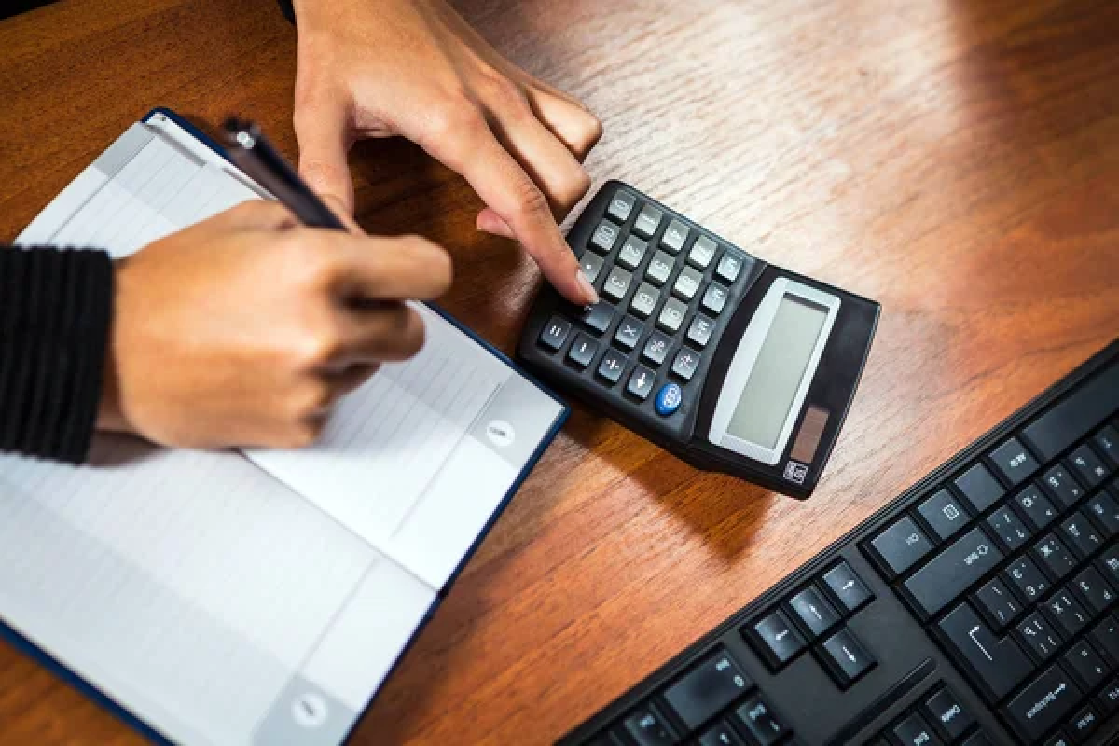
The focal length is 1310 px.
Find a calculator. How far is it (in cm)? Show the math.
Position in the image: (702, 345)
Edge pixels: (541, 290), (843, 416)
Span in the image = sqrt((843 - 541)^2 + (416 - 290)^2) = 327 px
True span ≈ 14.3 cm
Depth = focal length * true span / span in the image = 1310 * 14.3 / 327 = 57.3 cm
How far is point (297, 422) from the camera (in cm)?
48.5
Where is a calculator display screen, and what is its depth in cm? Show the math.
Position in the image: (778, 372)
Edge pixels: (748, 441), (808, 301)
Span in the image = sqrt((808 - 748)^2 + (441 - 301)^2) = 152 px
True span ≈ 6.7 cm
Depth = focal length * true span / span in the image = 1310 * 6.7 / 152 = 57.7 cm
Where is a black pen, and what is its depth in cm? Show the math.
Position in the image: (276, 174)
Edge pixels: (226, 124), (344, 230)
Span in the image = sqrt((344 - 226)^2 + (230 - 124)^2) = 159 px
True span ≈ 5.2 cm
Depth = focal length * true span / span in the image = 1310 * 5.2 / 159 = 42.8 cm
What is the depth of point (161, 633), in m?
0.479
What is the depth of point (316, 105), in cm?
56.3
